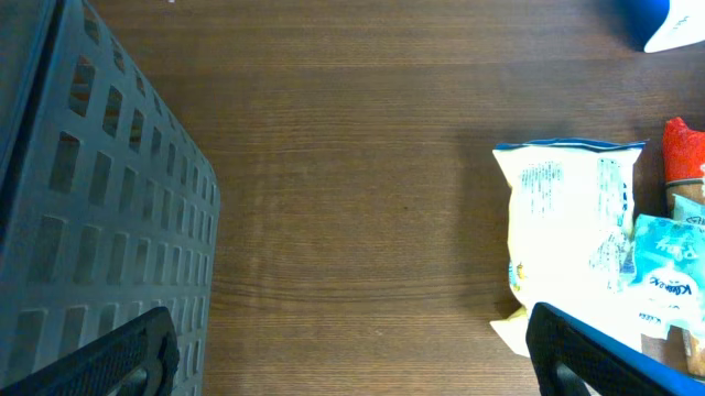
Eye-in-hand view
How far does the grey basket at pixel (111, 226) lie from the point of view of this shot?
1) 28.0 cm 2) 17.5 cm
2

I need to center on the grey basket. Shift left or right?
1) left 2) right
1

